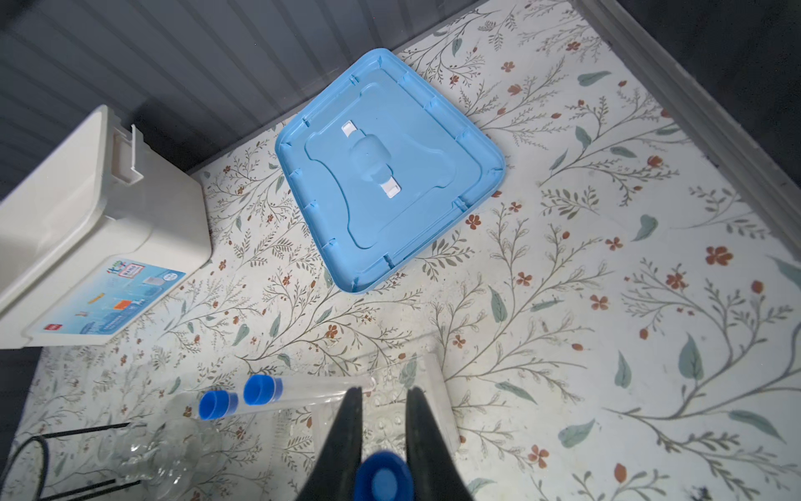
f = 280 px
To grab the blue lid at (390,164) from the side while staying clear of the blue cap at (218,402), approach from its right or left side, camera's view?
Right.
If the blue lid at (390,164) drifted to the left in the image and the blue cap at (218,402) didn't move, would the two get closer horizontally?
Yes.
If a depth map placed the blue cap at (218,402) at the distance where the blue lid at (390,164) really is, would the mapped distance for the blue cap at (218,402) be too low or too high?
Too high.
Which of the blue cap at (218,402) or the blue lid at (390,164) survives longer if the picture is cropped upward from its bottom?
The blue lid.
